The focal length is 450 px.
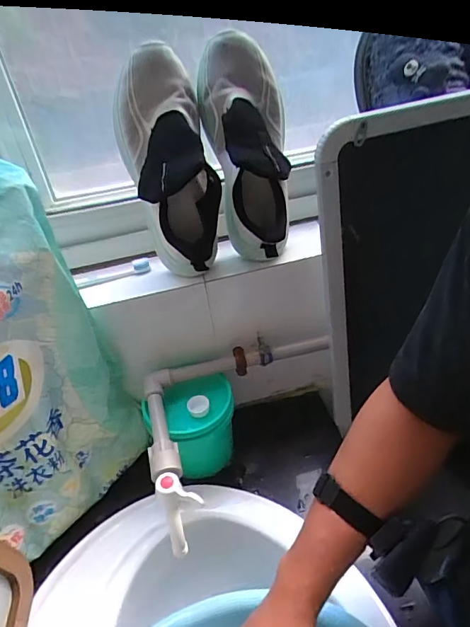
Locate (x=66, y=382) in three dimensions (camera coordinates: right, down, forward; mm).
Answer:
(-220, 90, 586)

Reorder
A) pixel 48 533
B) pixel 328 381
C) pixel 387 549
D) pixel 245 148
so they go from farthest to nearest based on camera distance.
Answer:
pixel 328 381
pixel 48 533
pixel 245 148
pixel 387 549

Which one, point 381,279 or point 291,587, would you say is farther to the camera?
point 381,279

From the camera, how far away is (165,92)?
561 mm

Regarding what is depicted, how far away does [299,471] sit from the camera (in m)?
0.660

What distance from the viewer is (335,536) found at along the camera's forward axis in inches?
16.16

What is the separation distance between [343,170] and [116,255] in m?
0.351

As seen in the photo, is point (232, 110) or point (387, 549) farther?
point (232, 110)

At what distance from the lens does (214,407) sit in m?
0.625

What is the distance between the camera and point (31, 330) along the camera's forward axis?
54.1 cm

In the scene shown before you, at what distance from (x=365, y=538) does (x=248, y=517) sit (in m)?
0.238

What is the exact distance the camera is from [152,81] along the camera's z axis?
0.501 meters

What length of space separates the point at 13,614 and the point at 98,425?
0.229 m

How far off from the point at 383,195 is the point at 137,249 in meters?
0.356

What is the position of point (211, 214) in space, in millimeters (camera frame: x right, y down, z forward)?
(-29, -119, 542)

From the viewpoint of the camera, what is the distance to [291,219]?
2.352ft

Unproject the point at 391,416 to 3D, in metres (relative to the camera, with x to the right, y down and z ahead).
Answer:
(0.147, 0.097, 0.424)

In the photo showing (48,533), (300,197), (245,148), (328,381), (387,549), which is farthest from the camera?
(328,381)

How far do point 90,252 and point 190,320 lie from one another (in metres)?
0.182

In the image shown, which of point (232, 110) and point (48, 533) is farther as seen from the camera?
point (48, 533)

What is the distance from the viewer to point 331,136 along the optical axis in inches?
20.27

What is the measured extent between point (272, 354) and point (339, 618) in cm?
32.7

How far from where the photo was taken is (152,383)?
622 mm
